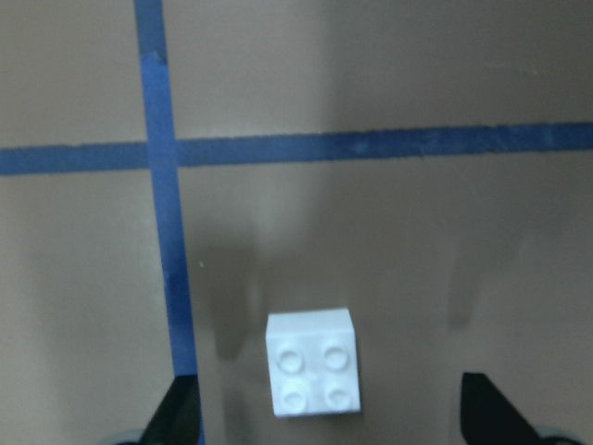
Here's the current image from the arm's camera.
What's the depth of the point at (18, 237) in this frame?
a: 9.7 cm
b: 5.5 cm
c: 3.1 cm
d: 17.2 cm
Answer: d
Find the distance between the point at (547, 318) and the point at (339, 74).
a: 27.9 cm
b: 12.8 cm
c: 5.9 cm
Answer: b
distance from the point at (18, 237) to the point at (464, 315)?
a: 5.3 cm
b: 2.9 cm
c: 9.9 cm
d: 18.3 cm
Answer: d
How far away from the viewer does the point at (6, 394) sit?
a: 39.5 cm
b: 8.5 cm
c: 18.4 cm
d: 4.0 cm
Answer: c
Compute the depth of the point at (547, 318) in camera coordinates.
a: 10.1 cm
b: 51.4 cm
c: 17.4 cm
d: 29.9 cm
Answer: c
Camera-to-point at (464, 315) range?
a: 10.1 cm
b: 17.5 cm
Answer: b
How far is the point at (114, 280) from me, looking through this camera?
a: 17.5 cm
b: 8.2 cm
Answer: a
